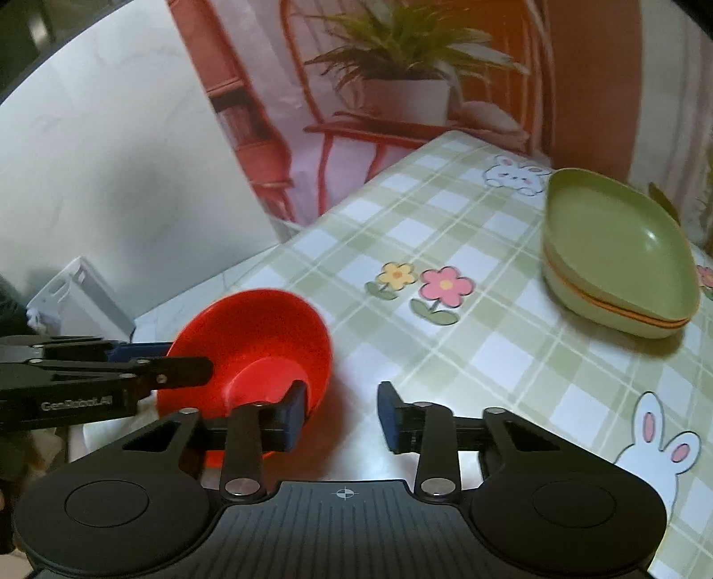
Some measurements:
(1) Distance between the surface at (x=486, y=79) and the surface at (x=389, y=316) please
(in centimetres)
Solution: Roughly 35.6 centimetres
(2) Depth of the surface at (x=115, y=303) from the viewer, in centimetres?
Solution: Roughly 107.8 centimetres
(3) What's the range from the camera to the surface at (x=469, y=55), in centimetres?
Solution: Roughly 31.1 centimetres
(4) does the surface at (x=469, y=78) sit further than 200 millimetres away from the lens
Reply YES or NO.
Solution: YES
